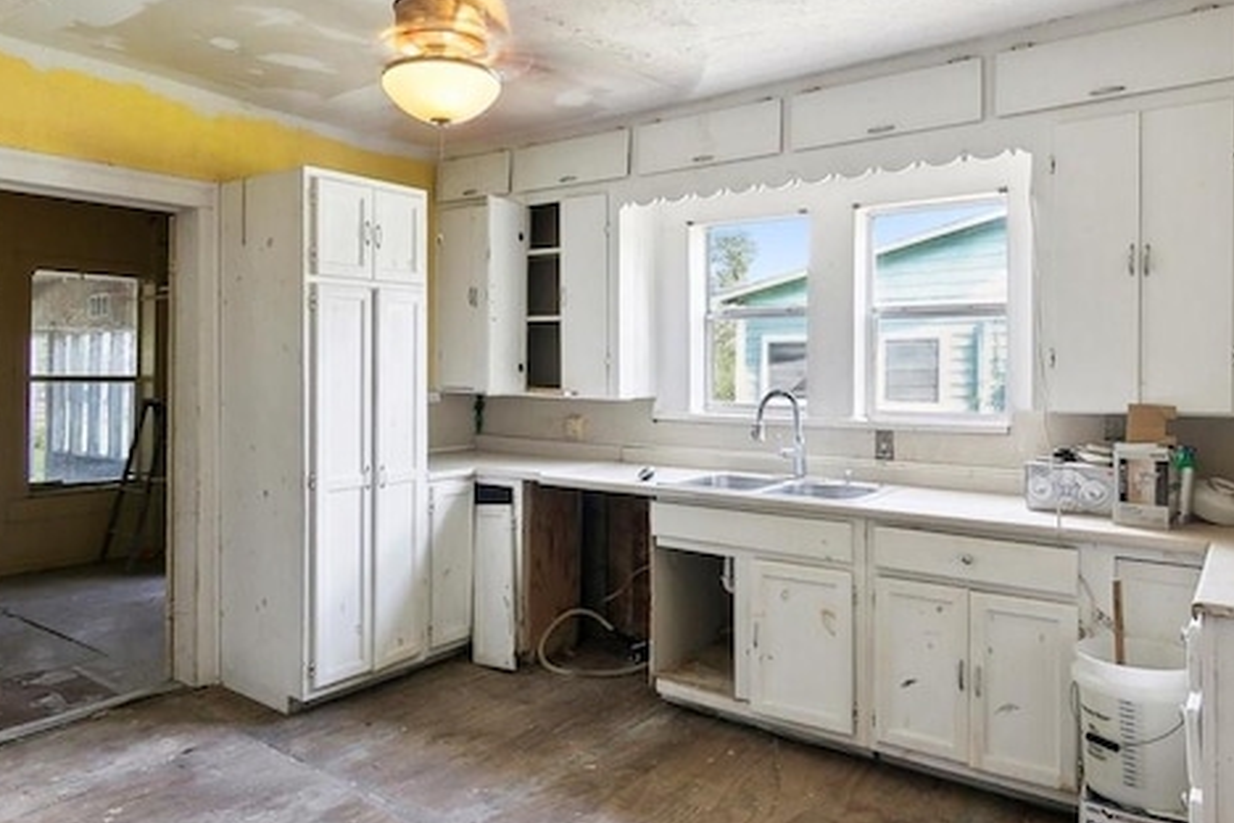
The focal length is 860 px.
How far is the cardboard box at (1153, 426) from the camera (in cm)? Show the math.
Edges: (1125, 416), (1176, 416)
True span ≈ 15.9 cm
Apparent span = 1176 − 1125 = 51 px
Depth = focal length × true span / apparent span = 860 × 15.9 / 51 = 268.1 cm
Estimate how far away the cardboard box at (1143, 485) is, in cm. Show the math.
Edges: (1144, 442), (1144, 528)
True span ≈ 25.7 cm
Apparent span = 528 − 442 = 86 px
Depth = focal length × true span / apparent span = 860 × 25.7 / 86 = 257.0 cm
